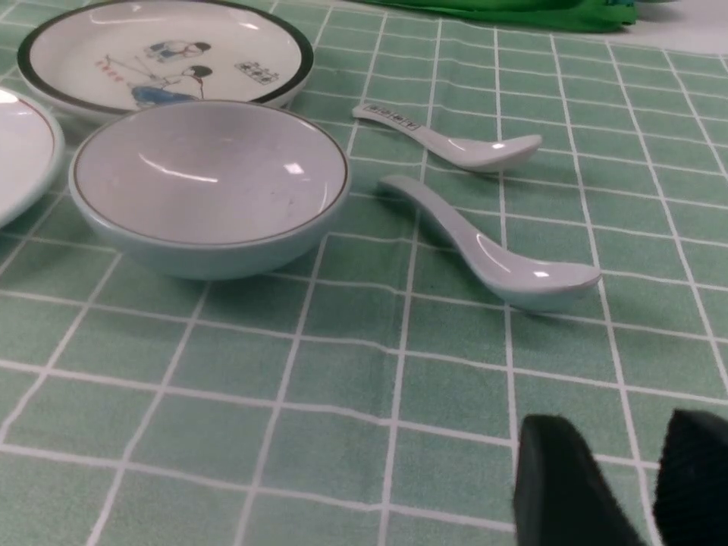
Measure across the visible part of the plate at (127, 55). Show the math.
Real size ≈ 18.8 cm
Edges: (20, 69), (309, 42)
Apparent size = √((309 − 20)² + (69 − 42)²) = 290 px
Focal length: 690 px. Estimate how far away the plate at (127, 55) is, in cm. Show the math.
Depth = focal length × real size / apparent size = 690 × 18.8 / 290 = 44.7 cm
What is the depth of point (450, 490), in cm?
25.8
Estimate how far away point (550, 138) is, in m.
0.465
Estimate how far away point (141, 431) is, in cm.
26.6
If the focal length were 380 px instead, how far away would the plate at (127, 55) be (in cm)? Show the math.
Depth = focal length × real size / apparent size = 380 × 18.8 / 290 = 24.6 cm
